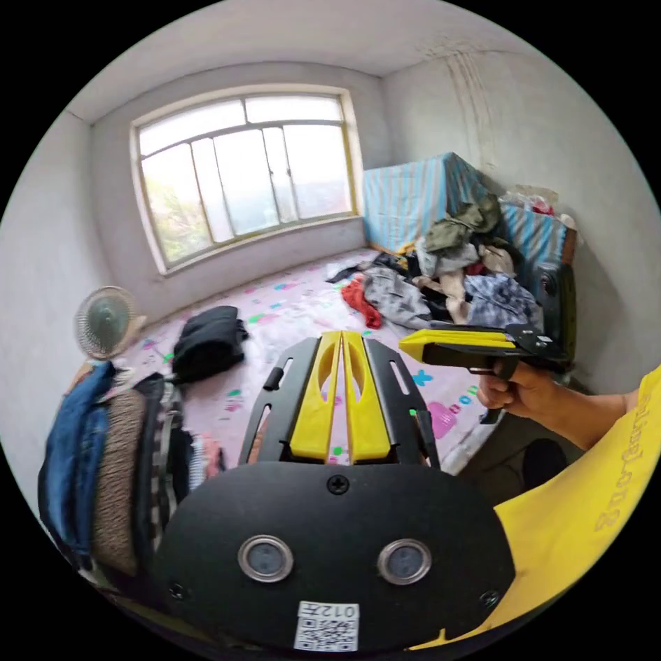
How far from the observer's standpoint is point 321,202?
7.428 feet

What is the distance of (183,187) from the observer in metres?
1.386

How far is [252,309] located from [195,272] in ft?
3.348

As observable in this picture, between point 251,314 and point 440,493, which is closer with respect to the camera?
point 440,493

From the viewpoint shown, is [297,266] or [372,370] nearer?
[372,370]

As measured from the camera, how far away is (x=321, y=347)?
0.109 metres

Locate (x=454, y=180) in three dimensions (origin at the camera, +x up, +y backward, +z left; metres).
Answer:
(1.187, -1.104, -0.965)

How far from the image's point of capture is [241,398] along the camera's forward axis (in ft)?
2.654

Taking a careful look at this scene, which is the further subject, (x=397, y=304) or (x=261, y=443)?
(x=397, y=304)

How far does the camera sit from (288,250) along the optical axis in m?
2.252

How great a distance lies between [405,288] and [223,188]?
2094mm

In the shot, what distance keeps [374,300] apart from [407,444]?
3.614ft

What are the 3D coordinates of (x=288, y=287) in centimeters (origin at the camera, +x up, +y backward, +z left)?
(40.0, -178.7, 38.6)

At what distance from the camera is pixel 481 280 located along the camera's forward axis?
33.38 inches

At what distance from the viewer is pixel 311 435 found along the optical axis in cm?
6.6

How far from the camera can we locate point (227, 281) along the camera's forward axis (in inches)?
81.65

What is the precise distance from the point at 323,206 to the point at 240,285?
1460 mm
